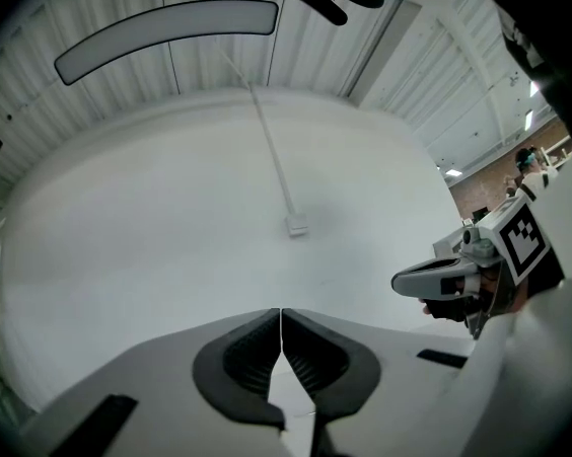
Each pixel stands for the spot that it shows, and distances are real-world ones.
The straight-line distance between pixel (211, 141) and pixel (287, 249) is 697 millimeters.
The distance between the camera and pixel (287, 249) comes out to 622 millimeters.
Depth-wise, of pixel (261, 255) and pixel (211, 141), the nearer is pixel (261, 255).
Pixel (364, 175) lies at roughly 876 millimeters from the camera.
How much farther pixel (362, 219) is than pixel (350, 286) from the camera: 129 millimeters.
